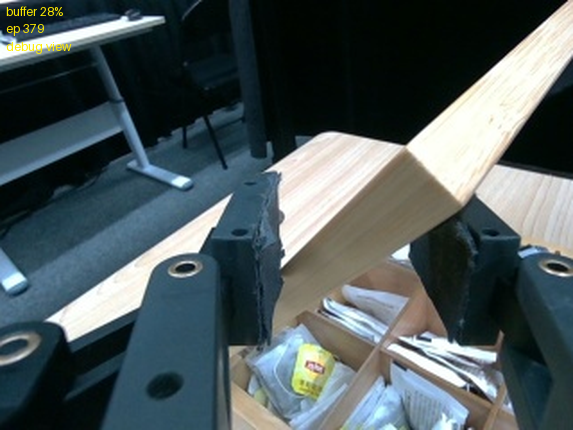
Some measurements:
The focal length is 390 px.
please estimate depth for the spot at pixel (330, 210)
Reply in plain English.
From the viewpoint of this photo, the spot at pixel (330, 210) is 48.5 centimetres away.
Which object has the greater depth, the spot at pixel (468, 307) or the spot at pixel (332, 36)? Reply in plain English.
Measured from the camera, the farther of the spot at pixel (468, 307) and the spot at pixel (332, 36) is the spot at pixel (332, 36).
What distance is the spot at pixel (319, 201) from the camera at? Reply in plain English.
From the viewpoint of this photo, the spot at pixel (319, 201) is 50.6 centimetres away.
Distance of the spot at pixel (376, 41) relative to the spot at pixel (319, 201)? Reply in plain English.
The spot at pixel (319, 201) and the spot at pixel (376, 41) sit about 95.7 centimetres from each other.
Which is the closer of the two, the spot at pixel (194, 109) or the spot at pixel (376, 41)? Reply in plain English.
The nearer to the camera, of the spot at pixel (194, 109) and the spot at pixel (376, 41), is the spot at pixel (376, 41).
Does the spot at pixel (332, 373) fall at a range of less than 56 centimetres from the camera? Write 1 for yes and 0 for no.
1
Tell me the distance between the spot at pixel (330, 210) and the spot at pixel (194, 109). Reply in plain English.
Measured in 3D, the distance from the spot at pixel (330, 210) to the spot at pixel (194, 109) is 217.4 centimetres.
